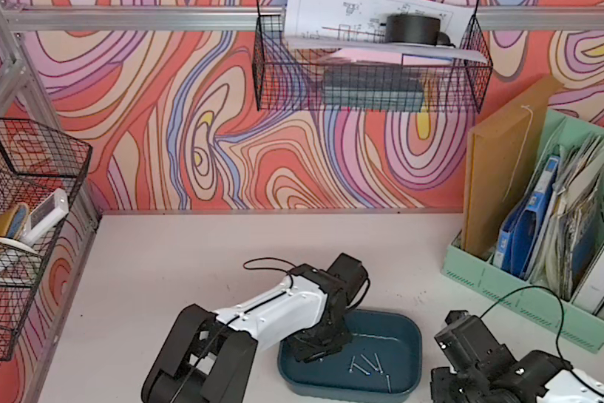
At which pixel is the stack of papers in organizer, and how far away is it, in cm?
(580, 162), 95.0 cm
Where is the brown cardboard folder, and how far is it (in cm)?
(499, 151), 88.6 cm
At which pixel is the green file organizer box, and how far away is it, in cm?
(573, 225), 91.0 cm
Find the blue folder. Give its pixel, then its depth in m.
(517, 239), 0.994 m
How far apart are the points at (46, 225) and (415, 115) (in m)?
0.703
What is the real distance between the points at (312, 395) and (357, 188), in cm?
50.7
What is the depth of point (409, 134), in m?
1.118
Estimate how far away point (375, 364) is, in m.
0.980
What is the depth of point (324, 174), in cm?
119.6
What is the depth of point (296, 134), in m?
1.112
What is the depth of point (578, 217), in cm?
91.3
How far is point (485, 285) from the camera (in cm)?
106.2
